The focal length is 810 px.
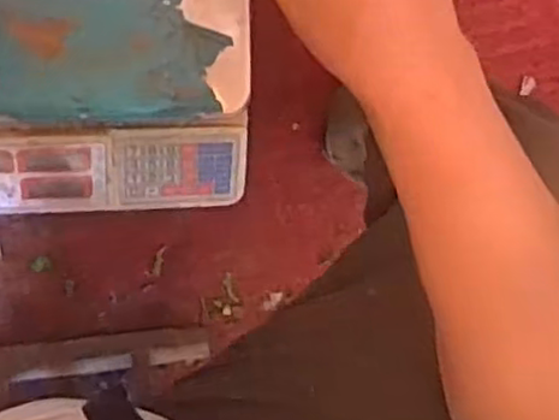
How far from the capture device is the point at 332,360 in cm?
47.3

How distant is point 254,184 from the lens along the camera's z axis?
843mm

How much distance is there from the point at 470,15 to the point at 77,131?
44.5 cm

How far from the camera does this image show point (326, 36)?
308mm

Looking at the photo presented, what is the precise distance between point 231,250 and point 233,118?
15.5 centimetres

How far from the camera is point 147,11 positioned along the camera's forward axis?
718mm

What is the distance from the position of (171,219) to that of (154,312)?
96 mm

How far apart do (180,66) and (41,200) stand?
192 mm

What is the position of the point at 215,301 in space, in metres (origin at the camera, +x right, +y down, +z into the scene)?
(-0.066, 0.093, 0.833)

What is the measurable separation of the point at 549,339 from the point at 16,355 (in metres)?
0.59

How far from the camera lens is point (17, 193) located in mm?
758

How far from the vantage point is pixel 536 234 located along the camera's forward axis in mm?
338

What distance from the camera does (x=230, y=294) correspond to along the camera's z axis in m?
0.84

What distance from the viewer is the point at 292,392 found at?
48.0 cm

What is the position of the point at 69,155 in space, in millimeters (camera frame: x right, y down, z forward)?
(-196, -51, 742)

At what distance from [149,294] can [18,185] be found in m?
0.17

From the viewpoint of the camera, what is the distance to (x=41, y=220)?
0.80 m

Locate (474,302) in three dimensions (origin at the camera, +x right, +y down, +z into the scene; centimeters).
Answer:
(8.2, 3.9, 35.1)
